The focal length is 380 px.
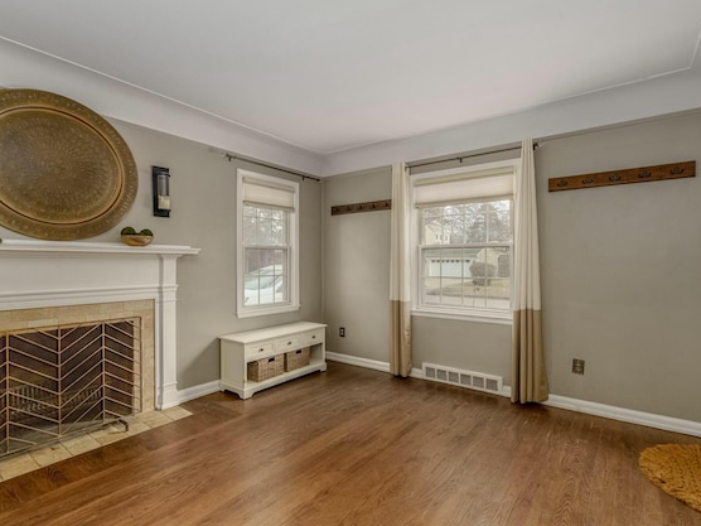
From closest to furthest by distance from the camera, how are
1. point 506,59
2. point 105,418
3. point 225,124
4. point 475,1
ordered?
point 475,1
point 506,59
point 105,418
point 225,124

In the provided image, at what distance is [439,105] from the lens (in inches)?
131

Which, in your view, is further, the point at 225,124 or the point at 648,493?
the point at 225,124

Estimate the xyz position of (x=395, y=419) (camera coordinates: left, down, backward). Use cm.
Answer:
(-38, 131, -316)

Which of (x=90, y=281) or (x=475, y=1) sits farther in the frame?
(x=90, y=281)

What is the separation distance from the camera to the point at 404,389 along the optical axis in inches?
153

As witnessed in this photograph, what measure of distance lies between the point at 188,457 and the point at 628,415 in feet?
11.1

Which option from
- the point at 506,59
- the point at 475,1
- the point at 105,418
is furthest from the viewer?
the point at 105,418

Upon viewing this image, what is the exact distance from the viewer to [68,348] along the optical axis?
2895mm

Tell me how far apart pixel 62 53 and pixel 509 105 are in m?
3.38

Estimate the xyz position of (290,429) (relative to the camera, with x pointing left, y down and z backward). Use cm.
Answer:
(47, 131, -300)

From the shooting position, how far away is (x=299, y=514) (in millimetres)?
1989

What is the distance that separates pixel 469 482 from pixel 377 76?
280cm

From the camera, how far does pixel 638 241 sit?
299 cm

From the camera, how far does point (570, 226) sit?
3.29 metres

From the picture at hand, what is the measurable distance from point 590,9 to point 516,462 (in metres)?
2.73

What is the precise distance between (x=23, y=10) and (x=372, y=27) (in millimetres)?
1920

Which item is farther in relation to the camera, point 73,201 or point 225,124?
point 225,124

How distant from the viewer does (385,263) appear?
179 inches

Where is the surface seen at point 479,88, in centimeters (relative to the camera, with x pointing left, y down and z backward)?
(-103, -138, -299)

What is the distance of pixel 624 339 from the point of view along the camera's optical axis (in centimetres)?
305

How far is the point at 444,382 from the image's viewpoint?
4040 millimetres

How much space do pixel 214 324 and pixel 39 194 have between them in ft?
5.83
